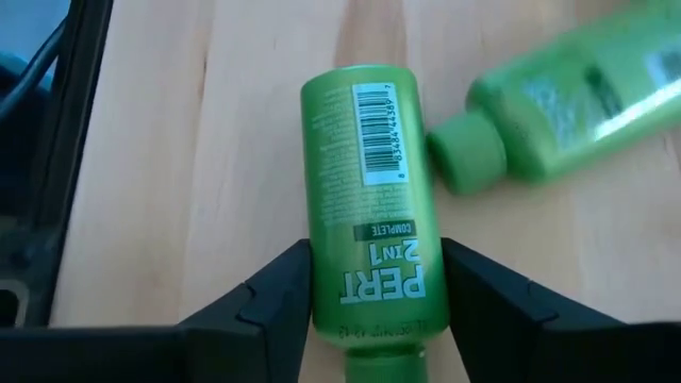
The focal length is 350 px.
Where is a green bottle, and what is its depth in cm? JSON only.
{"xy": [368, 202], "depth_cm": 8.7}
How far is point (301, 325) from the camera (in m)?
0.084
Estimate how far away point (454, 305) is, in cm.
8.9
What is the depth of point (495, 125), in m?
0.094
